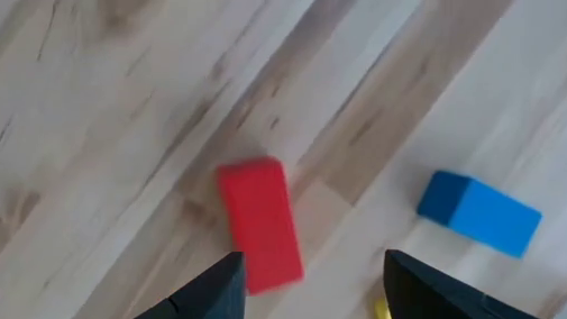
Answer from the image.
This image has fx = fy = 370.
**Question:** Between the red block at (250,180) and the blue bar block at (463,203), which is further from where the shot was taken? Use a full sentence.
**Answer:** Of the blue bar block at (463,203) and the red block at (250,180), the camera is farther from the blue bar block.

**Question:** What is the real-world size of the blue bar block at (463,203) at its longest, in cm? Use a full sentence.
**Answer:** Along its longest axis, the blue bar block at (463,203) measures 6.7 cm.

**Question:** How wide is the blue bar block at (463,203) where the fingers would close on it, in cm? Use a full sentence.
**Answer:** A gripper closing on the blue bar block at (463,203) needs an opening of about 2.8 cm.

